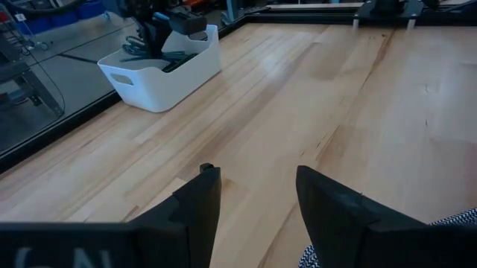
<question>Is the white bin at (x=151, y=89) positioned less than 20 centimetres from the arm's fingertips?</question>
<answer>no</answer>
